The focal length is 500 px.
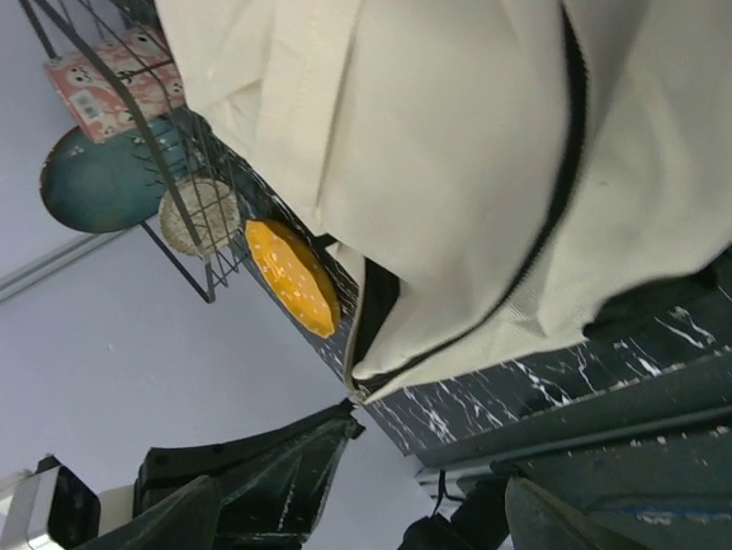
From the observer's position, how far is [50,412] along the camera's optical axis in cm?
80.6

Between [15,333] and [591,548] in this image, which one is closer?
[591,548]

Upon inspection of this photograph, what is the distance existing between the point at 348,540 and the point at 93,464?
445 mm

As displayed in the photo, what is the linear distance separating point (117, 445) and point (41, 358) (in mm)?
192

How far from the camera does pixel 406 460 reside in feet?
2.933

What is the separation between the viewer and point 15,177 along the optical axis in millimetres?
861

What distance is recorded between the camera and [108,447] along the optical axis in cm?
81.3

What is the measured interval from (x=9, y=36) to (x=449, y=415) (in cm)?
80.6

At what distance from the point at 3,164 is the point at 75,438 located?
0.495 m

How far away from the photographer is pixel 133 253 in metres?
0.882

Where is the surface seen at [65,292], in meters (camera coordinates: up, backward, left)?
(-0.030, -0.846, 0.515)

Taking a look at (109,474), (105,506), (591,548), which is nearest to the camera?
(591,548)

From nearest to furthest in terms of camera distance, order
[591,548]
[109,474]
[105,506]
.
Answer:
[591,548]
[105,506]
[109,474]

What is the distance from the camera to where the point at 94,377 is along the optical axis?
0.831 metres

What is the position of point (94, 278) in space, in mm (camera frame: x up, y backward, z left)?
(-7, -860, 472)

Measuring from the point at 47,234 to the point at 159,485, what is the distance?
0.720 meters

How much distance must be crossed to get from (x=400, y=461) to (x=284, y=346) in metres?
0.296

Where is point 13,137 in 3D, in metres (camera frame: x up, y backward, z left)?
(0.234, -0.846, 0.601)

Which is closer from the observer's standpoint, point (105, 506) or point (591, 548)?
point (591, 548)

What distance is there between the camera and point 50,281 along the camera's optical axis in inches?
33.25

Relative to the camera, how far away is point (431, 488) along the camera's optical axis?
0.866 m

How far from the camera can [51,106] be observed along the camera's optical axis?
855 millimetres

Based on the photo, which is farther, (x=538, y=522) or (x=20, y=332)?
(x=20, y=332)
